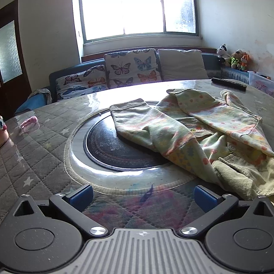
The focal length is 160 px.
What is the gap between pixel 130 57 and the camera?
1.65 metres

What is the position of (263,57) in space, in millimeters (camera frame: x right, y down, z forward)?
(1482, -995, 1226)

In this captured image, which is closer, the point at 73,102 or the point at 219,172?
the point at 219,172

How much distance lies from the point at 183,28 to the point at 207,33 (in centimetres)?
46.8

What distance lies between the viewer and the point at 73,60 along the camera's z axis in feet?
5.69

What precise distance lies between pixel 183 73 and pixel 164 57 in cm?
30.9

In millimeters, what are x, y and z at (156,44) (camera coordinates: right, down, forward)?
(320, -1588, 2322)

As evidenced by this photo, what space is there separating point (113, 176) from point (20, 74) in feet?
8.13

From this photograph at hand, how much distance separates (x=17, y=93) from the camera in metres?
1.83

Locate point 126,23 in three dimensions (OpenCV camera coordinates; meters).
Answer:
(-0.197, -1.971, 2.192)

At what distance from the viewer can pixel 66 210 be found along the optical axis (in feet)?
0.24

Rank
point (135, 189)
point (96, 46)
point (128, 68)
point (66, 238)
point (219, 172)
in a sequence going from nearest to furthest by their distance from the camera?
point (66, 238)
point (219, 172)
point (135, 189)
point (128, 68)
point (96, 46)

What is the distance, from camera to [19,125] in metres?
0.46

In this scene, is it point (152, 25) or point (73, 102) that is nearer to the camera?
point (73, 102)

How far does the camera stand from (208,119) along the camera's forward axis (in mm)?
313

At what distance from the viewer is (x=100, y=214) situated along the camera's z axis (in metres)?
0.17

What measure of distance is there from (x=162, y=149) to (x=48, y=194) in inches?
7.69

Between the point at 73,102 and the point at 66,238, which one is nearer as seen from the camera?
the point at 66,238

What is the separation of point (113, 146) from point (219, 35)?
265.2 centimetres

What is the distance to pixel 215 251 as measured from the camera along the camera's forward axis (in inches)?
1.56

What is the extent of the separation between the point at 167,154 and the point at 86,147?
0.532 feet

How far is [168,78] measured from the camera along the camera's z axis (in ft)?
5.84

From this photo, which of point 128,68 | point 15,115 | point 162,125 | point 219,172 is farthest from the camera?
point 128,68
